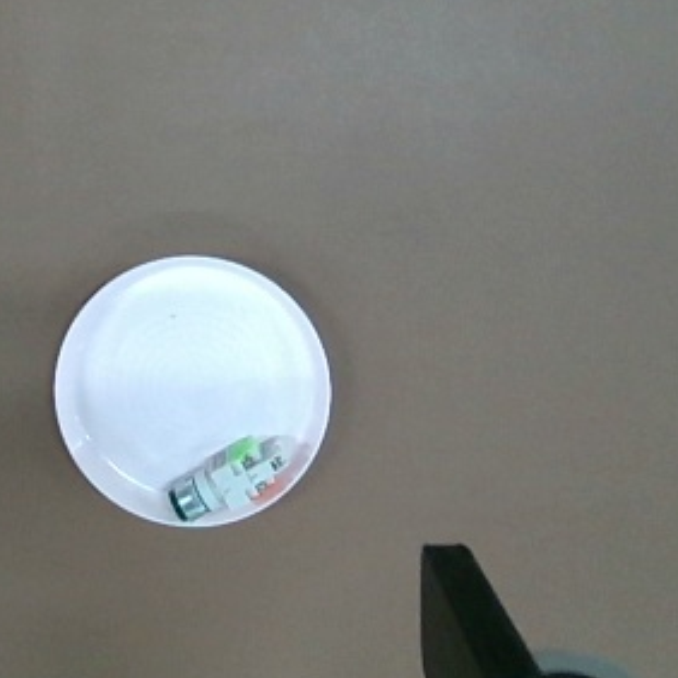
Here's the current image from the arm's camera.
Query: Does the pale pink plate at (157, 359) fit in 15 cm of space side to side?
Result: No.
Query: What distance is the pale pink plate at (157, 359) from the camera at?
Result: 63.4 cm.
